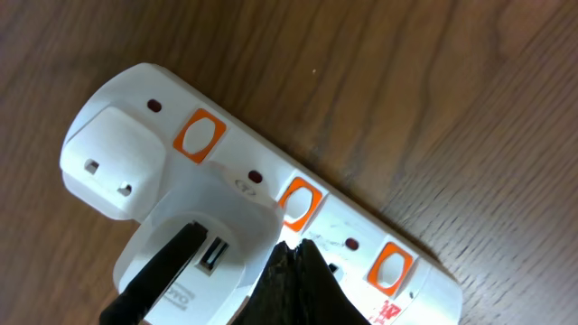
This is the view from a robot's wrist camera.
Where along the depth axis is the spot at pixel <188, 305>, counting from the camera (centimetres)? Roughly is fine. 11
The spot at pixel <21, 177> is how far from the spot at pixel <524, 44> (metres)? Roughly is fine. 0.27
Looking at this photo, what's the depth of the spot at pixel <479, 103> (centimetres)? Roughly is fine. 14
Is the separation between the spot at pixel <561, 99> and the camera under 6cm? no
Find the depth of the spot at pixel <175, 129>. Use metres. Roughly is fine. 0.13
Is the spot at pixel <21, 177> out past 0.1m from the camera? yes
